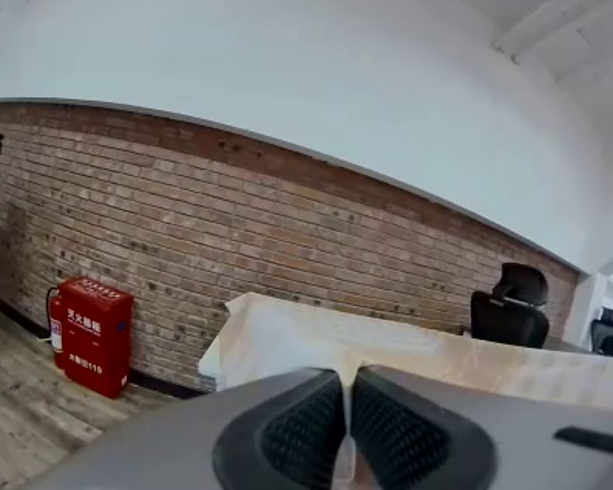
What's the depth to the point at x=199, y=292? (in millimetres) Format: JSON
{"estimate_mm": 1155}
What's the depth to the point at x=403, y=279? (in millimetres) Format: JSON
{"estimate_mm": 1245}
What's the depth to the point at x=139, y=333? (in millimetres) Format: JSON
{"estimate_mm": 1135}
